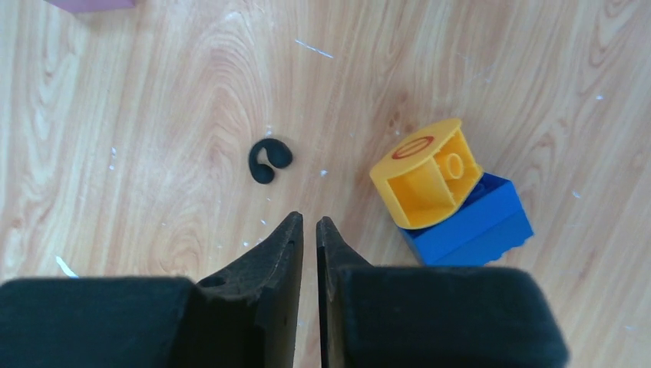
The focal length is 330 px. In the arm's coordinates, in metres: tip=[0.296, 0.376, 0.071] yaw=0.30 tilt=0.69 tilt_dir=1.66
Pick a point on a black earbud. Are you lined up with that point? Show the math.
Black earbud: pixel (279, 153)
Spot straight below the gripper: (298, 193)
Offset right in the picture ≈ -0.012 m
Offset up in the picture ≈ 0.026 m
Picture right, in the arm's axes = (cos(yaw), sin(yaw)) = (cos(0.30), sin(0.30)) = (0.955, 0.296)
Picture up, in the arm's axes = (-sin(yaw), cos(yaw)) = (-0.296, 0.955)
Move = offset right * picture right + offset up * picture up = -0.012 * (0.955, 0.296) + 0.026 * (-0.296, 0.955) = (-0.019, 0.021) m
Goal = tip + move = (0.296, 0.376) + (-0.019, 0.021) = (0.277, 0.397) m
Distance to move = sqrt((-0.019)^2 + 0.021^2) = 0.028 m
Lined up (within 0.02 m)? 0.028 >= 0.02, so no
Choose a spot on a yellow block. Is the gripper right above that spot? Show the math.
Yellow block: pixel (426, 175)
Spot straight below the gripper: (298, 193)
Offset right in the picture ≈ 0.058 m
Offset up in the picture ≈ 0.018 m
Picture right, in the arm's axes = (cos(yaw), sin(yaw)) = (cos(0.30), sin(0.30)) = (0.955, 0.296)
Picture up, in the arm's axes = (-sin(yaw), cos(yaw)) = (-0.296, 0.955)
Move = offset right * picture right + offset up * picture up = 0.058 * (0.955, 0.296) + 0.018 * (-0.296, 0.955) = (0.050, 0.034) m
Goal = tip + move = (0.296, 0.376) + (0.050, 0.034) = (0.346, 0.410) m
Distance to move = sqrt(0.050^2 + 0.034^2) = 0.060 m
Lined up (within 0.02 m)? 0.060 >= 0.02, so no
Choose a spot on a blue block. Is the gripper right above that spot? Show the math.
Blue block: pixel (487, 229)
Spot straight below the gripper: (298, 193)
Offset right in the picture ≈ 0.103 m
Offset up in the picture ≈ -0.017 m
Picture right, in the arm's axes = (cos(yaw), sin(yaw)) = (cos(0.30), sin(0.30)) = (0.955, 0.296)
Picture up, in the arm's axes = (-sin(yaw), cos(yaw)) = (-0.296, 0.955)
Move = offset right * picture right + offset up * picture up = 0.103 * (0.955, 0.296) + (-0.017) * (-0.296, 0.955) = (0.103, 0.014) m
Goal = tip + move = (0.296, 0.376) + (0.103, 0.014) = (0.399, 0.390) m
Distance to move = sqrt(0.103^2 + 0.014^2) = 0.104 m
Lined up (within 0.02 m)? 0.104 >= 0.02, so no
